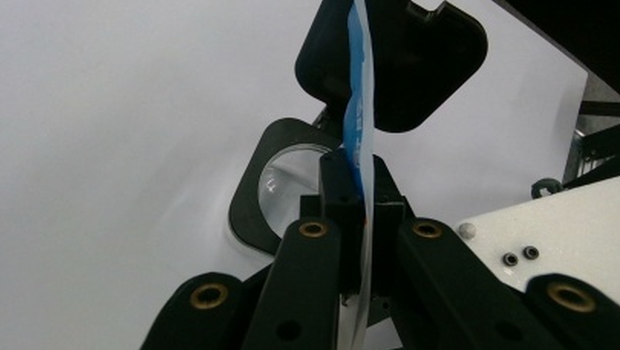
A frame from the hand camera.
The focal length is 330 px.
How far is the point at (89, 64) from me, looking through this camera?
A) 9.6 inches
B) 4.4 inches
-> A)
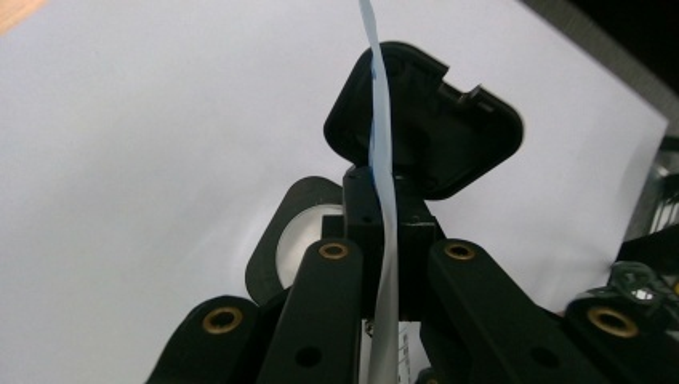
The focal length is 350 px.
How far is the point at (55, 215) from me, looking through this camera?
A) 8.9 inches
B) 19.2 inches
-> A)
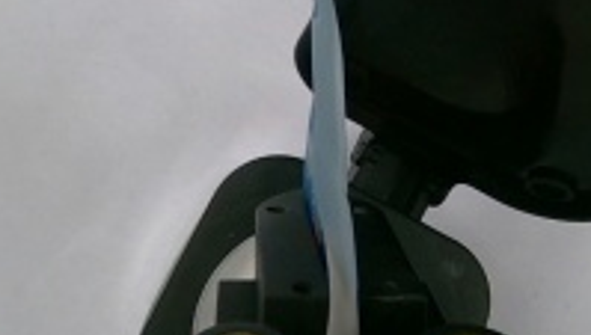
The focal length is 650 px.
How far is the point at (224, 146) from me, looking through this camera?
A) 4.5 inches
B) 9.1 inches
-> B)
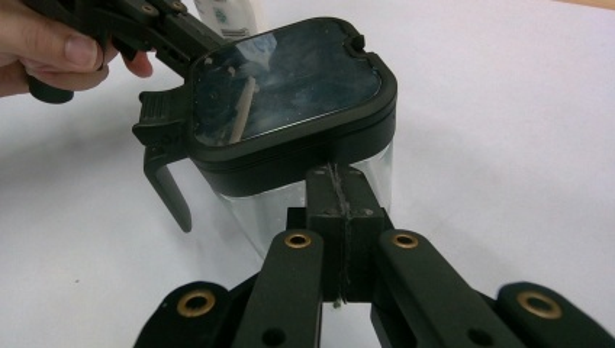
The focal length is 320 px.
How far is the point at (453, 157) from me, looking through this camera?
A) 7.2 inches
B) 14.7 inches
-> A)
